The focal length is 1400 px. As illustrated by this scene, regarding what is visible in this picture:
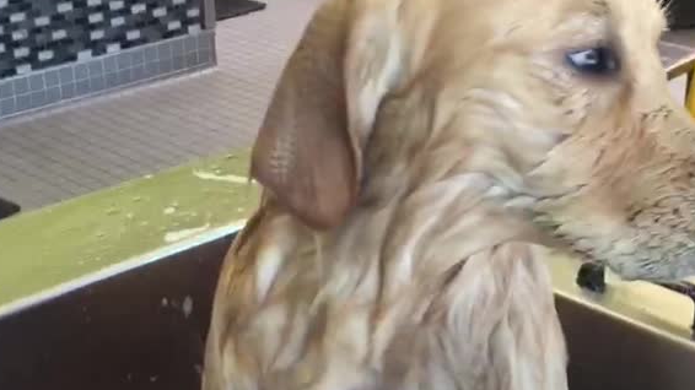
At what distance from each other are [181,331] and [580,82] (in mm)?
424

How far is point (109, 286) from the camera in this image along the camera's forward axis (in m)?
0.96

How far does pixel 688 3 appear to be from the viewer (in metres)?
2.01

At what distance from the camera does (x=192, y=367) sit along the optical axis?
1037 millimetres

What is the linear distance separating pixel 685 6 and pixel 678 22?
0.03 m

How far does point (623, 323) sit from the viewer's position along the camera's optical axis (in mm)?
918

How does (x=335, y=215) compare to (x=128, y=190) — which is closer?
(x=335, y=215)

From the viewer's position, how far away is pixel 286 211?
0.74 m

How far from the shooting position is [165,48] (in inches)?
71.9

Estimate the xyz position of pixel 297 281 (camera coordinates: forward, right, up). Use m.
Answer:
(0.78, -0.03, -0.05)

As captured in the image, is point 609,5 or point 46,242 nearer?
point 609,5

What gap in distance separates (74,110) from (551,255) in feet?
3.49

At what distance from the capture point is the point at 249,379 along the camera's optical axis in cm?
79

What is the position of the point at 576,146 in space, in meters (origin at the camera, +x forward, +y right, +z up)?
(0.72, 0.12, 0.03)

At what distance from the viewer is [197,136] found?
1633mm

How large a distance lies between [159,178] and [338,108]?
455 millimetres

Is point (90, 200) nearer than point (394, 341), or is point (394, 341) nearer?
point (394, 341)

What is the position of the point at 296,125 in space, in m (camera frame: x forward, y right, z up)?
(0.69, -0.02, 0.03)

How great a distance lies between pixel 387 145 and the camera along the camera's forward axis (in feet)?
2.39

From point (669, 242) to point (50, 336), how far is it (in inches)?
17.1

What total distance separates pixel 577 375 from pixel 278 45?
3.58 feet
